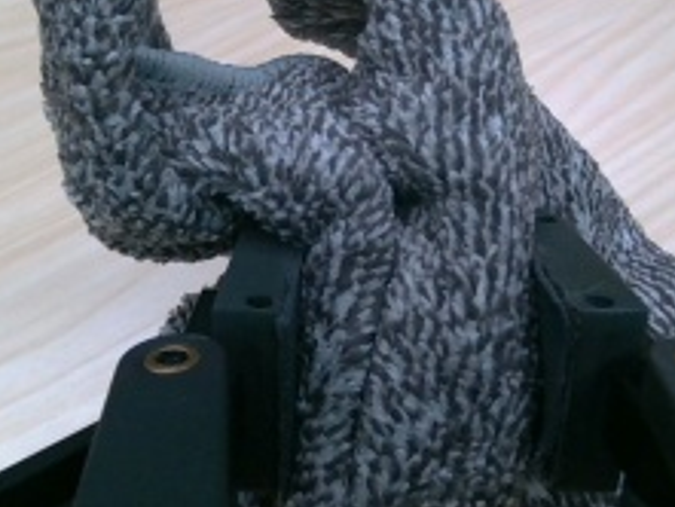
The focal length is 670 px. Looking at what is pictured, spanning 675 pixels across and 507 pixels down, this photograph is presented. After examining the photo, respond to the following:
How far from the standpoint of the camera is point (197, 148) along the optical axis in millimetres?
89

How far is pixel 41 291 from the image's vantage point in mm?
224

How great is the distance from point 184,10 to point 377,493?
267 mm

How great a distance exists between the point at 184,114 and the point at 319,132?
0.020 metres

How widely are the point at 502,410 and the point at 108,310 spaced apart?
16.9 centimetres

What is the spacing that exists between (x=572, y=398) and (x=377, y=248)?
2.9 cm

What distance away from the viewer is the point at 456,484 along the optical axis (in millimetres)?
79

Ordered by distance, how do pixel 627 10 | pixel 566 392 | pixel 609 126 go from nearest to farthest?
pixel 566 392 → pixel 609 126 → pixel 627 10

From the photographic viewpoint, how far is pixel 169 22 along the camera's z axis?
0.291 metres

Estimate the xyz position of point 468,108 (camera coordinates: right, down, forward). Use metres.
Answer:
(0.017, -0.019, 0.085)

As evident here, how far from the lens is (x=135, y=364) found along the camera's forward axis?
70 mm

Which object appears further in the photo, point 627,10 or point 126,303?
point 627,10

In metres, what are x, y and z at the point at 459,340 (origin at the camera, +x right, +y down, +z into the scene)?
(0.015, 0.010, 0.080)

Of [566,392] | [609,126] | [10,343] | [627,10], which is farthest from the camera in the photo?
[627,10]

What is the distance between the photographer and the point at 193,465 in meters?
0.056

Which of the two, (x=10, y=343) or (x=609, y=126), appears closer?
(x=10, y=343)

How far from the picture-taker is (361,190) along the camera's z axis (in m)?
0.084

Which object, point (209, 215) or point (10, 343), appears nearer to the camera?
point (209, 215)

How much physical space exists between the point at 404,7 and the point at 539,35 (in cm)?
21.1

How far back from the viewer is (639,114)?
0.818 feet

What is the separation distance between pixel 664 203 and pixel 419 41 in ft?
0.574

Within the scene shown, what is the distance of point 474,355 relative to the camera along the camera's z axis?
79 mm

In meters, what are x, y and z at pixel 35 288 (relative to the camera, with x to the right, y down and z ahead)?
(-0.102, 0.012, 0.225)
